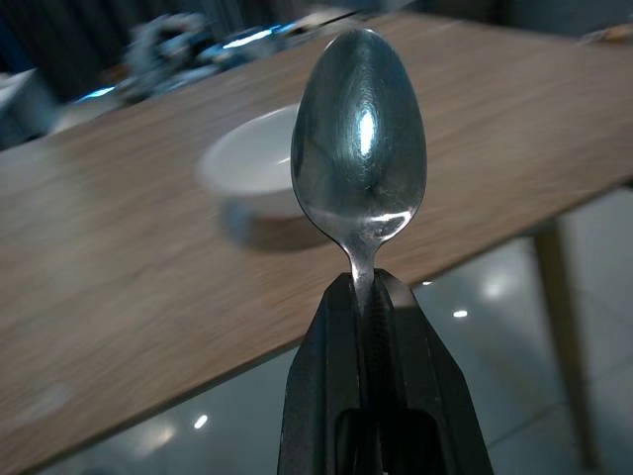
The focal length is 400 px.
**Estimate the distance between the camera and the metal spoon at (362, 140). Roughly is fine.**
12 cm

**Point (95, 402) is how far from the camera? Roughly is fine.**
23 cm

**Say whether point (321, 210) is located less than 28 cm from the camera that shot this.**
Yep

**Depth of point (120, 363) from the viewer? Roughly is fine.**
25 cm

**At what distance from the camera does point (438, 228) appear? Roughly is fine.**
27 cm

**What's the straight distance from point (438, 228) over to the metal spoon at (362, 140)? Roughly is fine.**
16 cm

